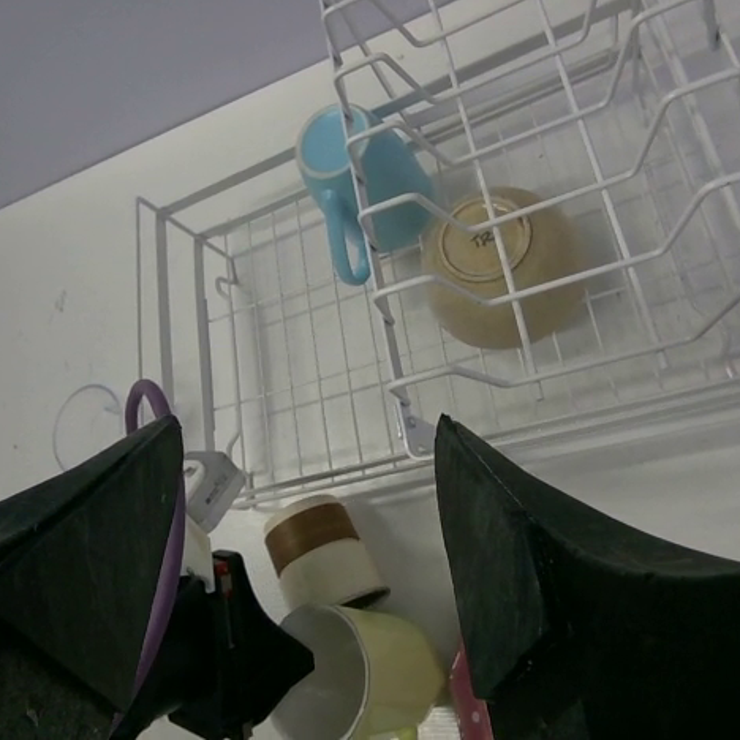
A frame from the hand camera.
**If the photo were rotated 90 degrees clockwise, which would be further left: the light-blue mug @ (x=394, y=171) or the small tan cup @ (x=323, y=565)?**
the small tan cup

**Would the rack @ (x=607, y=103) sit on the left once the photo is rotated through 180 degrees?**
yes

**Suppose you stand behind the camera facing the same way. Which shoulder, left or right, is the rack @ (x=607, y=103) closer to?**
right

